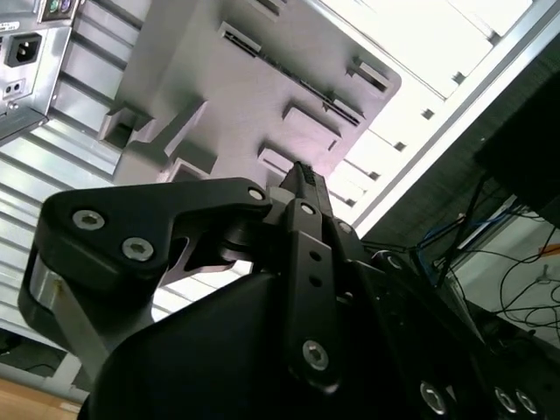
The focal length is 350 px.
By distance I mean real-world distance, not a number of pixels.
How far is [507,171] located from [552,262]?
1.557 ft

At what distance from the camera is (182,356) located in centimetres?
6.1

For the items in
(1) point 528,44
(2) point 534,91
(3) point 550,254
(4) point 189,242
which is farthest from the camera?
(3) point 550,254

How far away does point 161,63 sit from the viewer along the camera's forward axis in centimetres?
30.9

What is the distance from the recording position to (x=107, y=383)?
5.3cm

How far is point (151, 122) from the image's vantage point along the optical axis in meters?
0.332

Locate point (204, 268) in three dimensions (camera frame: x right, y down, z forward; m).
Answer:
(-0.024, 0.020, 0.113)

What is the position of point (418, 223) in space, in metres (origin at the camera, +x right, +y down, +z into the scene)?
(0.560, 0.066, 1.386)

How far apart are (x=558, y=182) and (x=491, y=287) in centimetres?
58.7

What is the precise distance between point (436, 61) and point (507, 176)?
3.185 feet

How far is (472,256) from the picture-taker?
1274 mm

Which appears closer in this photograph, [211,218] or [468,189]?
[211,218]

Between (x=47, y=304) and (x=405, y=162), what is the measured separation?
0.342 meters

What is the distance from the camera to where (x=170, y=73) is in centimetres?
31.3

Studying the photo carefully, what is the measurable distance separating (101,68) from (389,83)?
10.26 inches

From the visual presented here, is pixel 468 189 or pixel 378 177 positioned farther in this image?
pixel 468 189

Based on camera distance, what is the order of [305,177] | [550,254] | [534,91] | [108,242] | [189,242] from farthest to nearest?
1. [550,254]
2. [534,91]
3. [305,177]
4. [189,242]
5. [108,242]

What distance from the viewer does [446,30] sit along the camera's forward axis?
0.963 feet

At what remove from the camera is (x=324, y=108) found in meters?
0.322

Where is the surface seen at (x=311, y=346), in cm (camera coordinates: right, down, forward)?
(0.7, 2.7, 6.8)

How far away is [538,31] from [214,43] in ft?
0.909

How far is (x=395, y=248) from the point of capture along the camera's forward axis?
141.1 cm

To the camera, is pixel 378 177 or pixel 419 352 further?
pixel 378 177
